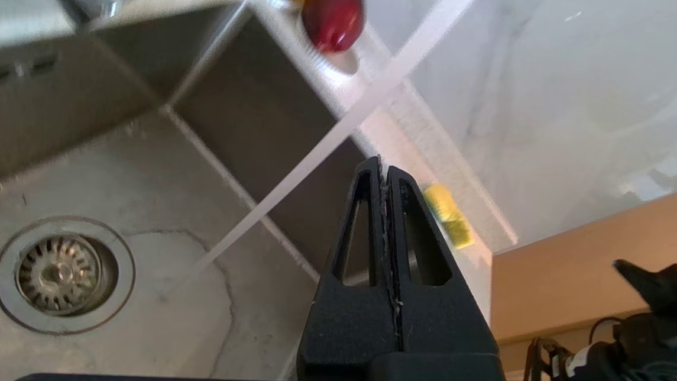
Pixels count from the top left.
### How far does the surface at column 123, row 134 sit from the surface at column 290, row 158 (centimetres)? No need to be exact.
About 22cm.

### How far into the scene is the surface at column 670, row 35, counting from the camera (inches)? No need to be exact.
17in.

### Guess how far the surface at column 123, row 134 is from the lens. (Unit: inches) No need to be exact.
Approximately 20in.

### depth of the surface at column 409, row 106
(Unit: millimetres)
About 566mm.

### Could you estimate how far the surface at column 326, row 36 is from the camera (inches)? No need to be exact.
Roughly 18in from the viewpoint.

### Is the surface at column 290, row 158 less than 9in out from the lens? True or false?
False.

